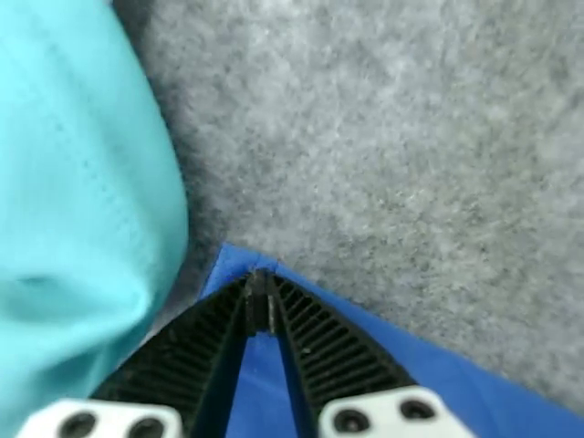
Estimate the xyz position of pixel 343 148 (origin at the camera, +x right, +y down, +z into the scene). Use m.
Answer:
(0.017, -0.018, 0.116)

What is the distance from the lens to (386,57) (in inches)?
4.33

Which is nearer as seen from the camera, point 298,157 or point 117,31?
point 117,31

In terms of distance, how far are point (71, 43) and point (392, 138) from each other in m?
0.08

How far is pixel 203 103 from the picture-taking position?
0.11 m

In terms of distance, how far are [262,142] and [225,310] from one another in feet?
0.15

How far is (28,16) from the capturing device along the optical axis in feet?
0.25

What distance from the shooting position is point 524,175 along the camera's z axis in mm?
122

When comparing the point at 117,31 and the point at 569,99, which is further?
the point at 569,99

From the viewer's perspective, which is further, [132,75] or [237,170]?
[237,170]

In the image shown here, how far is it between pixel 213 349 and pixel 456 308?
0.08m

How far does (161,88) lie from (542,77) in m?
0.10

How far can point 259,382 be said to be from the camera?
13.3 centimetres

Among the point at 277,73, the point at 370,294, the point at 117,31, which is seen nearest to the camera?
the point at 117,31

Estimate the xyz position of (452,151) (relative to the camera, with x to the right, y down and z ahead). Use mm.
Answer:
(49, -18, 118)

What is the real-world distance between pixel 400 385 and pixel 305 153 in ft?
0.21

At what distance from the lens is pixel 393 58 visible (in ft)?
0.36

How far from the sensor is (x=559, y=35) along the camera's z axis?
0.365 feet

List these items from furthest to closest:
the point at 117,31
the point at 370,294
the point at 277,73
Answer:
the point at 370,294 → the point at 277,73 → the point at 117,31

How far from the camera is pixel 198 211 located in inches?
4.65

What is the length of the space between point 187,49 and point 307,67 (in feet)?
0.10

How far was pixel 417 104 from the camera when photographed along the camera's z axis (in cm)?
11.4

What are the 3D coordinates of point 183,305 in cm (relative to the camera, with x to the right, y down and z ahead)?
(-3.0, 2.8, 12.7)
